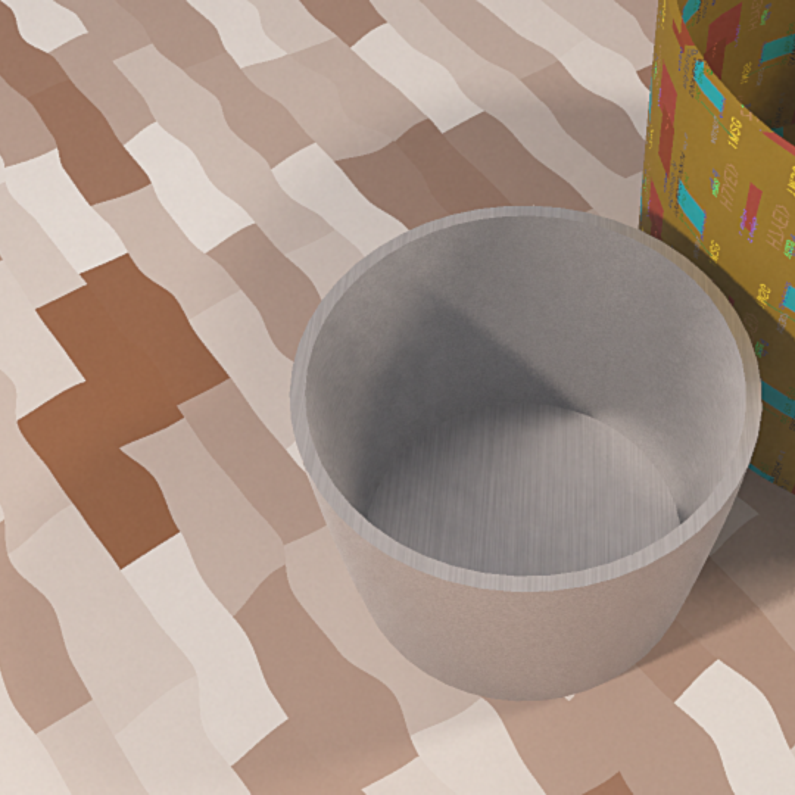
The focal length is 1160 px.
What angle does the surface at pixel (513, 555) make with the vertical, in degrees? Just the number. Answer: 90
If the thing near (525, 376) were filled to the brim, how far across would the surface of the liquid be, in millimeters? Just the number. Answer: 139
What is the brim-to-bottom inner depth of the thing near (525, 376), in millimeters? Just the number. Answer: 105
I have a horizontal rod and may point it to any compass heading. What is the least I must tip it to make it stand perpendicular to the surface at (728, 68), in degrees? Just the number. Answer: 2
